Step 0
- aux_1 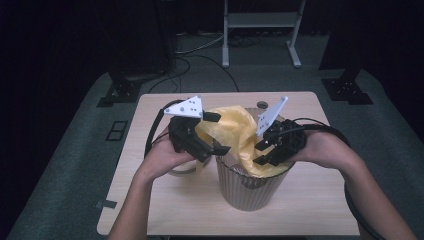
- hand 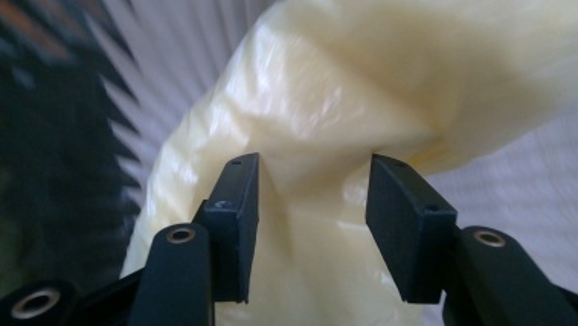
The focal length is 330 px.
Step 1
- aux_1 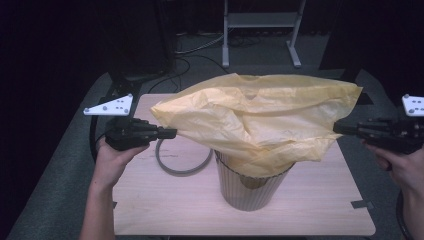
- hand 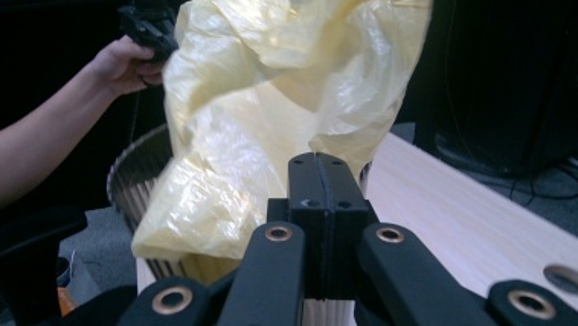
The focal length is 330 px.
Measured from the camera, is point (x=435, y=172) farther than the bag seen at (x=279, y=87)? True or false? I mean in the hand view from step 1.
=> true
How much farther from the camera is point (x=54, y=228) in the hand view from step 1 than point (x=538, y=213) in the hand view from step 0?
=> 19.6 cm
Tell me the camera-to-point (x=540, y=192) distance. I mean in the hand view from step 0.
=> ~33.5 cm
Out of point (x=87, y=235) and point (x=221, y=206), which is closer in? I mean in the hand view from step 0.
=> point (x=221, y=206)
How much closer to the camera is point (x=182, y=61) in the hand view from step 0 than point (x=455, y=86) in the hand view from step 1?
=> 136.0 cm
